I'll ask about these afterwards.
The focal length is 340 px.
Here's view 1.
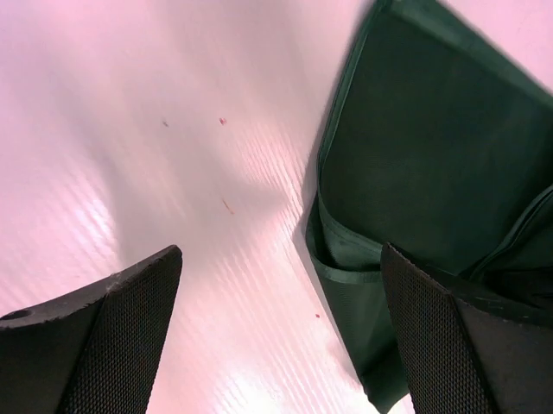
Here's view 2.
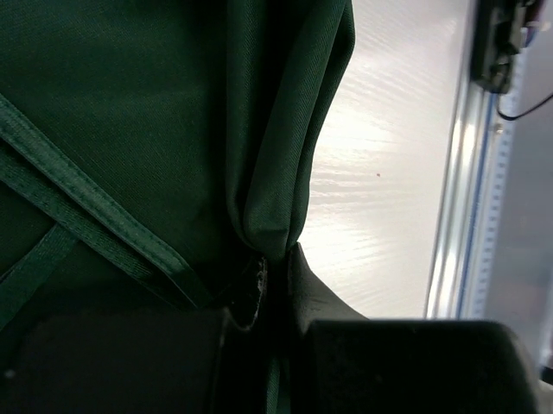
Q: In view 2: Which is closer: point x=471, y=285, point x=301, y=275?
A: point x=301, y=275
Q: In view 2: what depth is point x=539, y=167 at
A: 42.3cm
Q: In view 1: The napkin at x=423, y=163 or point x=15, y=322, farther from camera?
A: the napkin at x=423, y=163
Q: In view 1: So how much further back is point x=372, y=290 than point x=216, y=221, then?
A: 3.8cm
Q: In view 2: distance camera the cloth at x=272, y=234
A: 12.5cm
